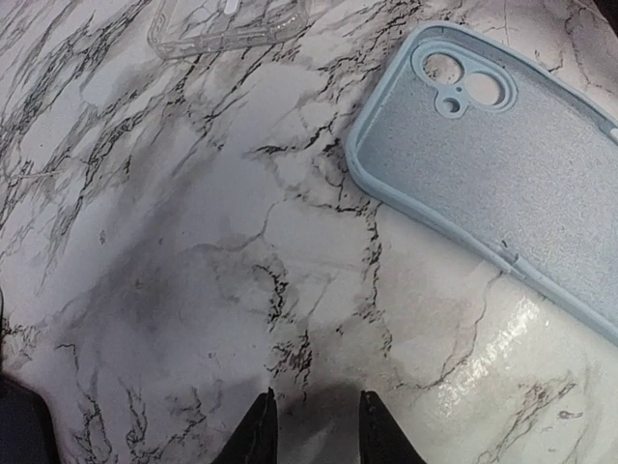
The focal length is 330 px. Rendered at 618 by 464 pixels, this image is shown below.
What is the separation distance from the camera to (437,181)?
0.334 feet

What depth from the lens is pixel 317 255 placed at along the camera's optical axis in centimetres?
10.4

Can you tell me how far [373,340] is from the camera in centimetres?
9.8

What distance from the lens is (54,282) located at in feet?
0.39

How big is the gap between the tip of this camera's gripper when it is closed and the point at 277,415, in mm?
14

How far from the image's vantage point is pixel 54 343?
114 mm

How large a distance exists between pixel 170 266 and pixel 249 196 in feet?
0.13

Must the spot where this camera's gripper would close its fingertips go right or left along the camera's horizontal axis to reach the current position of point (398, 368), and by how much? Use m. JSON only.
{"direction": "right", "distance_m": 0.025}

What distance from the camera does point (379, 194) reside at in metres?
0.10

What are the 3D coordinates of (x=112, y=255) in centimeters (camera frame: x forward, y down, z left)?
(11.4, 0.7, 8.2)

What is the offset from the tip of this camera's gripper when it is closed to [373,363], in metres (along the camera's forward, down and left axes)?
(0.004, -0.014, -0.017)

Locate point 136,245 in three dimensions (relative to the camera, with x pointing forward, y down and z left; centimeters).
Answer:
(11.3, 0.2, 6.9)

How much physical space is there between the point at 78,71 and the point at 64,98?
18mm

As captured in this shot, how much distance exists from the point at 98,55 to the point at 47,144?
5.7 centimetres

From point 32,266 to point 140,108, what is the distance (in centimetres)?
9.7

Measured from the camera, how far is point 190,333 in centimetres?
10.6

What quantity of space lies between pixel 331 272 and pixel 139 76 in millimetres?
126

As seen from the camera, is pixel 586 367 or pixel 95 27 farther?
pixel 95 27

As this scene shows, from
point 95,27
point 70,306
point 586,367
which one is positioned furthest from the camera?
point 95,27

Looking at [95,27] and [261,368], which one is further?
[95,27]

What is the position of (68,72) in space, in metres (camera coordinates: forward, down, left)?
(0.138, -0.099, 0.147)

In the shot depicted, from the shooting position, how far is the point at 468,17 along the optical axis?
0.11 m

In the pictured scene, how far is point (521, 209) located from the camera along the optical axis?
9.7cm

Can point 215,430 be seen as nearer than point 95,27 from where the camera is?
Yes

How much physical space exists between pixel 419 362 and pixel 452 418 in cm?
2.4

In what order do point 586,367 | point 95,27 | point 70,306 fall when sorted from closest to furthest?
1. point 586,367
2. point 70,306
3. point 95,27

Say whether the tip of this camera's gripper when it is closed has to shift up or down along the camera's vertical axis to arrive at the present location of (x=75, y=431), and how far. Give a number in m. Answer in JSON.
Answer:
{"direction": "down", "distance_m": 0.038}
